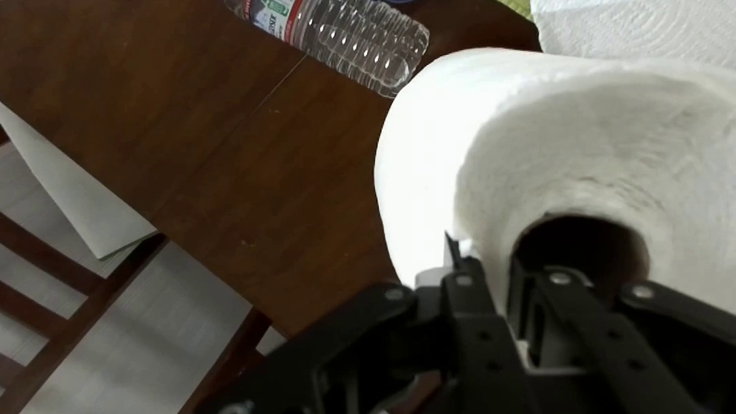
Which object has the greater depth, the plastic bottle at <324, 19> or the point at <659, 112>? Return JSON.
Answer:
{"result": "plastic bottle at <324, 19>"}
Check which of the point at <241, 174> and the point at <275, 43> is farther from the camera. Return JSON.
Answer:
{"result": "point at <241, 174>"}
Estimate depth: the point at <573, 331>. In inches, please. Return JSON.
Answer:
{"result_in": 3.9}
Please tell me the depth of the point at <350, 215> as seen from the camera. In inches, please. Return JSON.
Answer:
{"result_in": 21.3}
